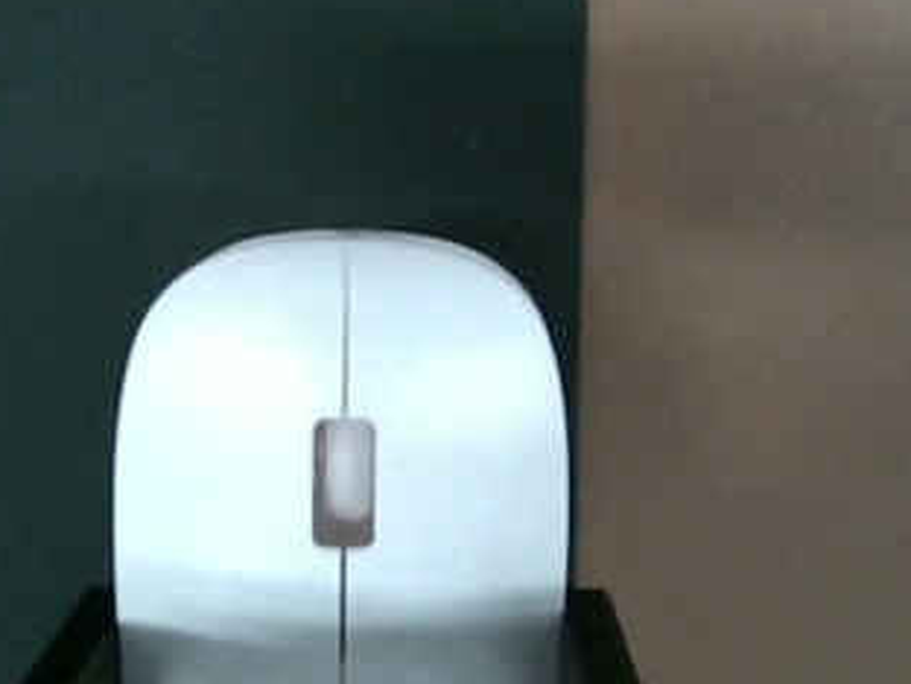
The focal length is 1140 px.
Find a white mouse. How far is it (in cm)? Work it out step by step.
Position in the image: (343, 434)
Edge pixels: (118, 587), (564, 587)
Apparent span = 564 − 118 = 446 px
Actual span ≈ 5.4 cm
Distance = focal length × actual span / apparent span = 1140 × 5.4 / 446 = 13.8 cm
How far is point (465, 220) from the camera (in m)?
0.187
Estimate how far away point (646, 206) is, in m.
0.187
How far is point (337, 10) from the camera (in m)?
0.180
